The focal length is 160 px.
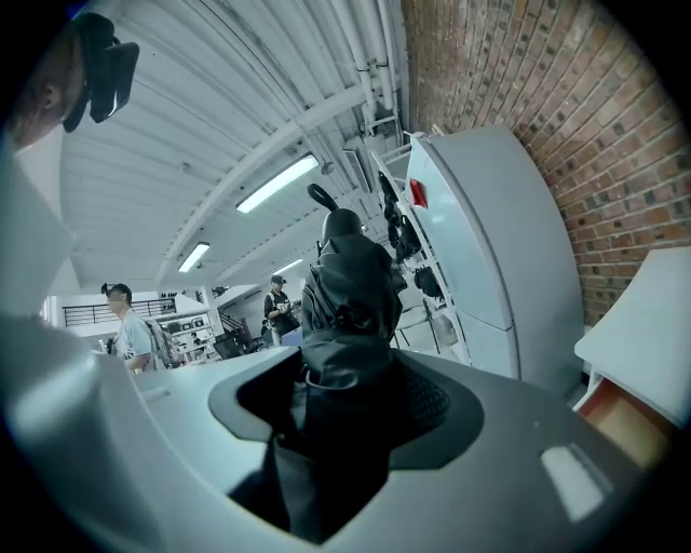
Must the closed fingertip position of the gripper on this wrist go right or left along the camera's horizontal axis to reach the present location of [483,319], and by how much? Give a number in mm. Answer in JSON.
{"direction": "right", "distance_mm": 630}

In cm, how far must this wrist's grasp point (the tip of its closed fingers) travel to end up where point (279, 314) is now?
245.3

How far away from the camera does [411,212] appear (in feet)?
3.50

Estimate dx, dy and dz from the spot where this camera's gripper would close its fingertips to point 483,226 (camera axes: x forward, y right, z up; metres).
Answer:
(0.378, 0.501, 0.210)

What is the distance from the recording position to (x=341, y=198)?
316.6 cm

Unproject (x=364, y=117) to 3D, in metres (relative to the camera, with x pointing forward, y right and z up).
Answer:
(1.410, 0.186, 1.678)

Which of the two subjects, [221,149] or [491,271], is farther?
[221,149]

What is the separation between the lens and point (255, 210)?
2469 millimetres

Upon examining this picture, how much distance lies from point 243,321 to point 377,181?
4.42 metres

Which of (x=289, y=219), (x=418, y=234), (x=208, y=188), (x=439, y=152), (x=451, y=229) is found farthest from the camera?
(x=289, y=219)

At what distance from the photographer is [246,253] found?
11.934ft

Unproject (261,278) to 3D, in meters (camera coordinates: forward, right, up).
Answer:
(3.666, -2.063, -0.215)

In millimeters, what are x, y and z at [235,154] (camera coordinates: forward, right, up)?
(1418, -1271, 1302)

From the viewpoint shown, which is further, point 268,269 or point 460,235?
point 268,269

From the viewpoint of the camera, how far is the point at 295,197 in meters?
2.66

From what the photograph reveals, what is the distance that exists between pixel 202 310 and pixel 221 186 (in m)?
3.19

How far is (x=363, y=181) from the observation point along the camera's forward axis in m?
2.50

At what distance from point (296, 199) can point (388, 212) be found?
5.944 ft

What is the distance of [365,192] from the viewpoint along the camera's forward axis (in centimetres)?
292.6

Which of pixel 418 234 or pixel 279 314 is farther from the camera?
pixel 279 314

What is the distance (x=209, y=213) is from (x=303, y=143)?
60.97 inches

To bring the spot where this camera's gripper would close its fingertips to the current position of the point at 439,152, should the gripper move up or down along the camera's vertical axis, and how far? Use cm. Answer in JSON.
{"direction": "up", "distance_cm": 52.3}

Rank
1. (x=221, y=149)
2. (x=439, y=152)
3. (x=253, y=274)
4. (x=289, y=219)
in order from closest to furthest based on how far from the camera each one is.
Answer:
(x=439, y=152)
(x=221, y=149)
(x=289, y=219)
(x=253, y=274)

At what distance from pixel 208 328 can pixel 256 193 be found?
139.89 inches

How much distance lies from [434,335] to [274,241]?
11.468 ft

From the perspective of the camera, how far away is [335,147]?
76.38 inches

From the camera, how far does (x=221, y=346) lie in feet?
9.10
